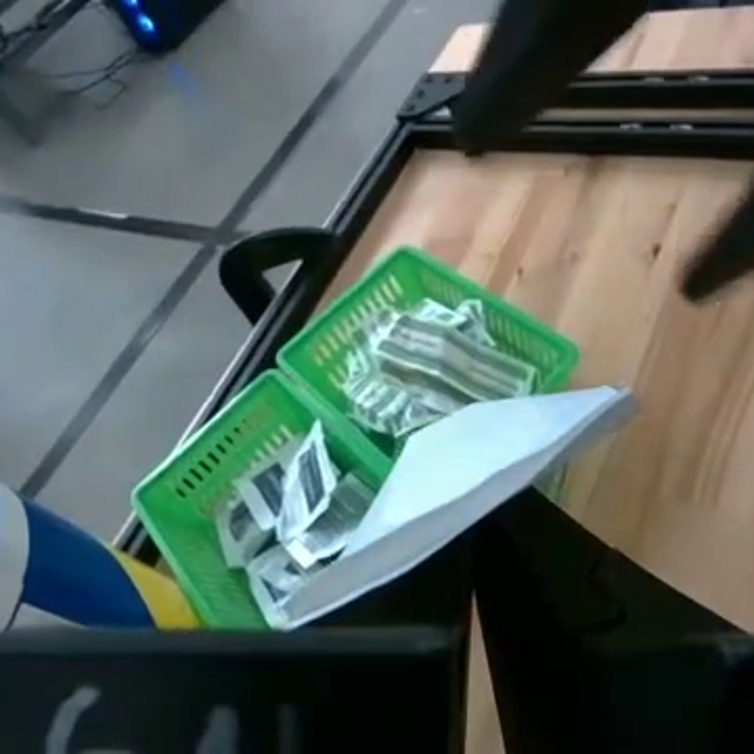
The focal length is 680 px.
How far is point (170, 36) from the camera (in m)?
3.069
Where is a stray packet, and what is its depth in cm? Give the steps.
Position in the image: (323, 541)
Edges: (296, 562), (365, 489)
Span in pixels = √((365 − 296)² + (562 − 489)²) = 100 px
Actual span ≈ 5.2 cm
Depth = focal length × actual span ÷ span in pixels = 680 × 5.2 ÷ 100 = 35.4 cm
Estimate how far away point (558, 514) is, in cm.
8.5
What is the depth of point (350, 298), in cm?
42.5
